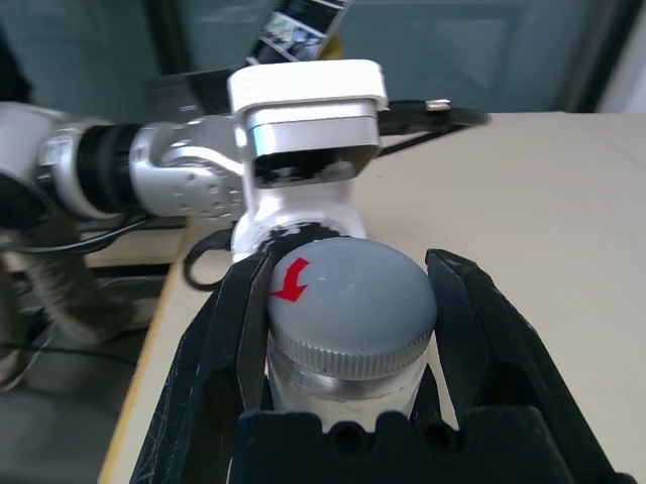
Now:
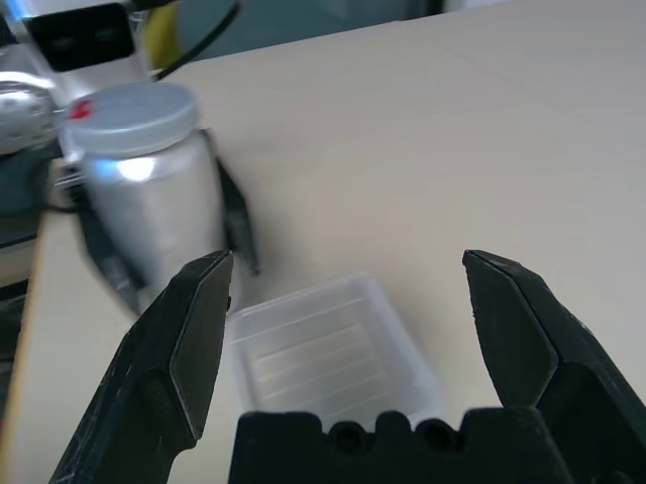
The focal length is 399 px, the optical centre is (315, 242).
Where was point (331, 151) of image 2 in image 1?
[476, 256]
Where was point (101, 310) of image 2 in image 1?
hidden
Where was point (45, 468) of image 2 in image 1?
out of view
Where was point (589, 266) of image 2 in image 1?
out of view
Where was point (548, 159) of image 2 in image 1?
out of view
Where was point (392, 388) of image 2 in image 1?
out of view
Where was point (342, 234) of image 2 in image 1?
hidden
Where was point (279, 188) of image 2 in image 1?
hidden
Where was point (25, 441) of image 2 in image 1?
out of view
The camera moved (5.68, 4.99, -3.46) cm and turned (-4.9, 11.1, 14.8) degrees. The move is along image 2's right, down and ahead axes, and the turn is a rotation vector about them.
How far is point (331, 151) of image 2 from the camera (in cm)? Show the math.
In image 1: (476, 256)
Lens distortion: small
Without the rotation = (476, 256) rotated by (4.9, -11.1, -14.8) degrees = (387, 192)
Parallax in x = 387 - 331 = 56 px
Pixels from centre = 387 - 315 = 72 px
Depth = (focal length * move right - pixels from centre * move ahead) / parallax = (399 * 5.68 - 72 * (-3.46)) / 56 = (2266.32 - (-249.12)) / 56 = 2515.44 / 56 = 44.9 cm
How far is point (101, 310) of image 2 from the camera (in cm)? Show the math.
In image 1: hidden, so can't triangulate
Depth by eye ~ 29.6 cm
